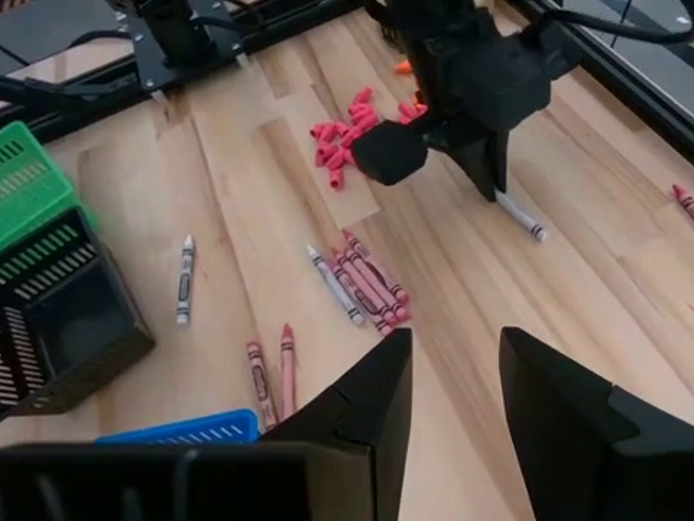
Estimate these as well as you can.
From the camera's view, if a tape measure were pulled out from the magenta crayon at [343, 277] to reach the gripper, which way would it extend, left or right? Right
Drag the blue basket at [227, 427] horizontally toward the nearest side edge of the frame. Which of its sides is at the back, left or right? Right
